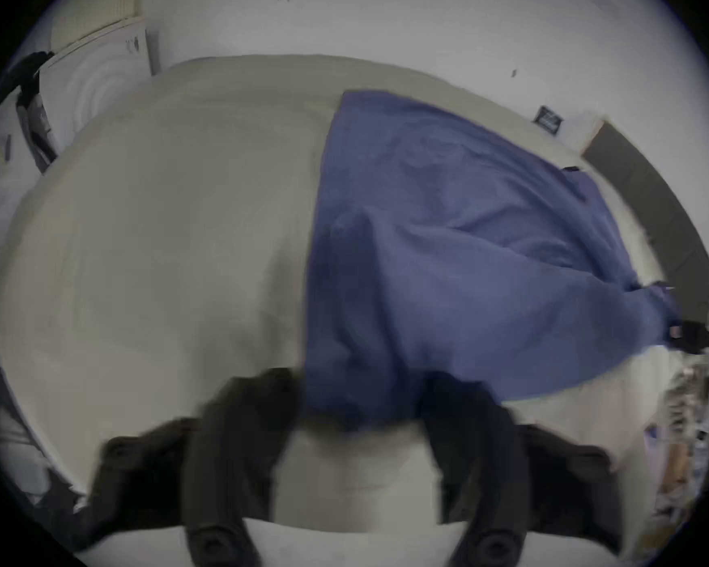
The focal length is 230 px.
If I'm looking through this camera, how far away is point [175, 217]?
Roughly 13.6 centimetres.

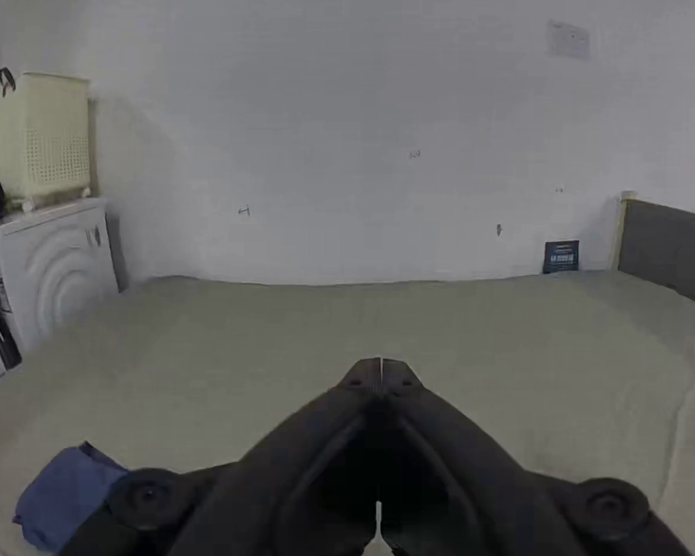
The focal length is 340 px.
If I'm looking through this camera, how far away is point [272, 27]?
Roughly 99.0 centimetres.

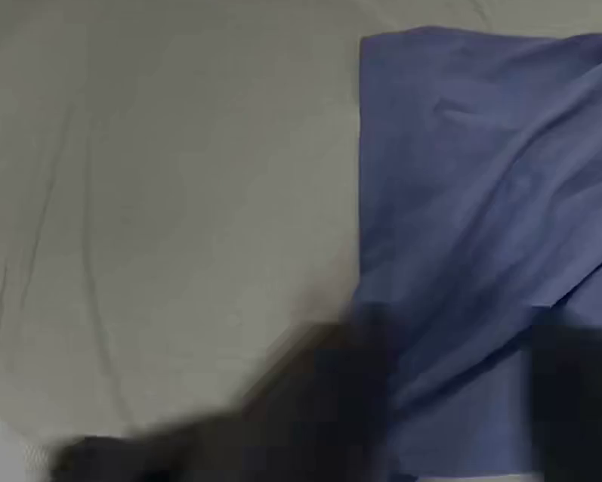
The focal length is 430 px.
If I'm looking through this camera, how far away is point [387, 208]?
Roughly 26.9 centimetres.

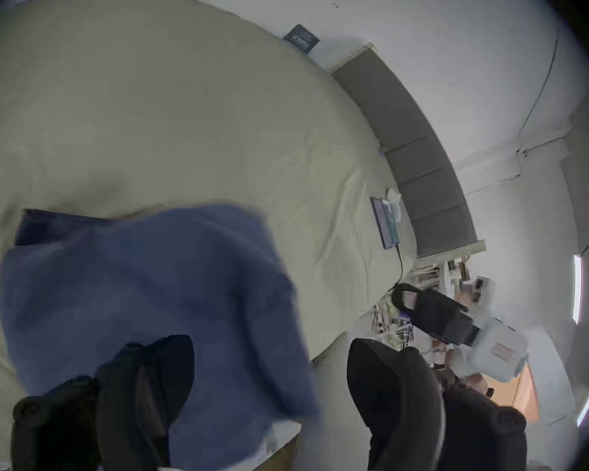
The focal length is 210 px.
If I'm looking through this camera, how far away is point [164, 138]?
Roughly 18.3 centimetres.

